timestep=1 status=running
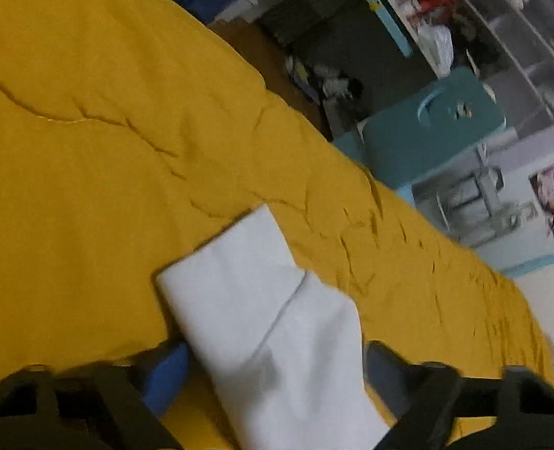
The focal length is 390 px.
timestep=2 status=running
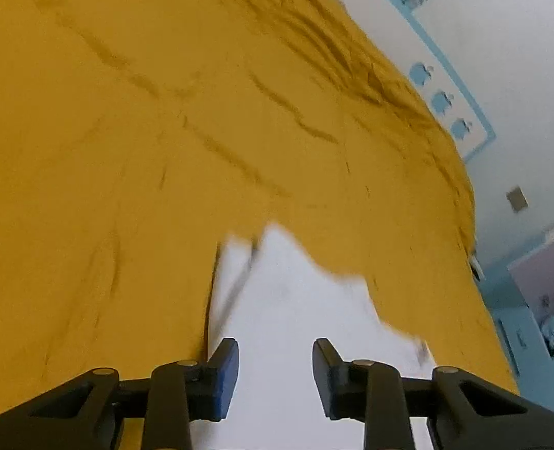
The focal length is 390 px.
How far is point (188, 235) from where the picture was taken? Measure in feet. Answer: 1.0 ft
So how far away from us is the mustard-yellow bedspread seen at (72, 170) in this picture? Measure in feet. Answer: 0.8 ft
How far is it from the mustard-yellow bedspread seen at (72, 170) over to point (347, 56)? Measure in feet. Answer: 4.1 ft
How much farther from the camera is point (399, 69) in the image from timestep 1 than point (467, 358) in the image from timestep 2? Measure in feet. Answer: 4.4 ft
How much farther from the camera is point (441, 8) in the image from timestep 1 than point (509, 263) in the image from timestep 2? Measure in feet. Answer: 1.0 ft
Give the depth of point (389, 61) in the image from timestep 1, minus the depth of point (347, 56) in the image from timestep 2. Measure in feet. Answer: 2.7 ft
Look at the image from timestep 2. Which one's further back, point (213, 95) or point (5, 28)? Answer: point (213, 95)
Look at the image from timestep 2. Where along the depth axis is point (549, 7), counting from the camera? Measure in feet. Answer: 4.2 ft
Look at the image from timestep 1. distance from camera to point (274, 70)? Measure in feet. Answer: 7.1 ft
